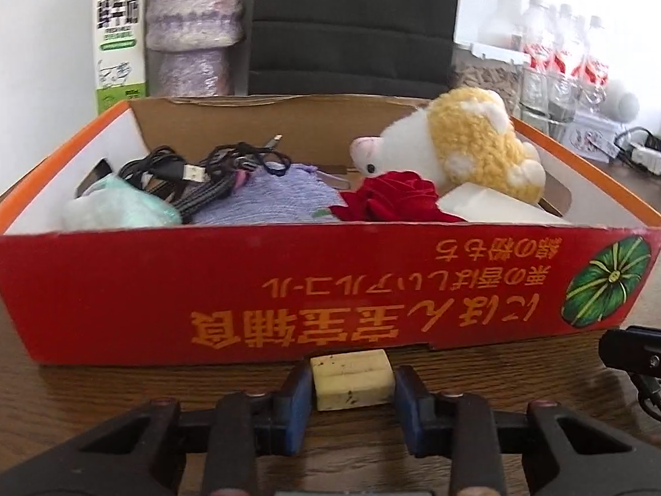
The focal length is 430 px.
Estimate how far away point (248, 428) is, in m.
0.08
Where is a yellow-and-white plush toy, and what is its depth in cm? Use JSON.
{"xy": [455, 141], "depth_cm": 25.5}
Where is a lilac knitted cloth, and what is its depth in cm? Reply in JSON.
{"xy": [290, 198], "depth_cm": 24.4}
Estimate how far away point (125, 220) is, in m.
0.16
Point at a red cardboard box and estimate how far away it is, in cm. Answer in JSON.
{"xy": [188, 293], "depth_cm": 14.7}
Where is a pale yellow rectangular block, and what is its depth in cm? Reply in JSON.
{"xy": [357, 378], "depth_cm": 15.2}
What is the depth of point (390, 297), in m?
0.17
